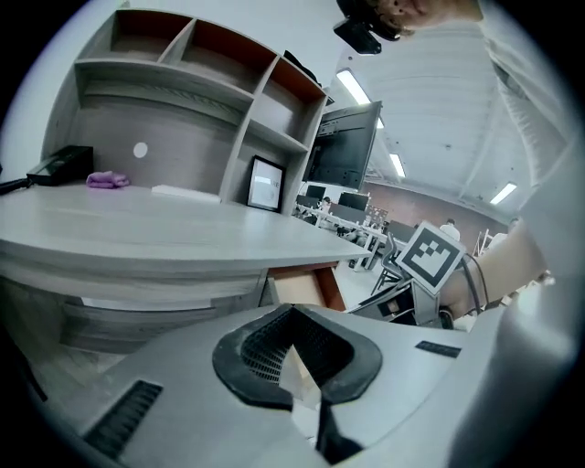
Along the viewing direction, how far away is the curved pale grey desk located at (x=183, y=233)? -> Close to 12.2 cm.
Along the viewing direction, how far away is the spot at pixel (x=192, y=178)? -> Close to 38.8 cm.
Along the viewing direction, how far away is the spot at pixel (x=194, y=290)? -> Close to 14.0 cm.
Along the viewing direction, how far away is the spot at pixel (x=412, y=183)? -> Close to 366.6 cm.
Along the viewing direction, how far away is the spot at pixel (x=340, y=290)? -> Close to 31.6 cm.
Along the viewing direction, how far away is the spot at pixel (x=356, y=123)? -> Close to 78.6 cm.
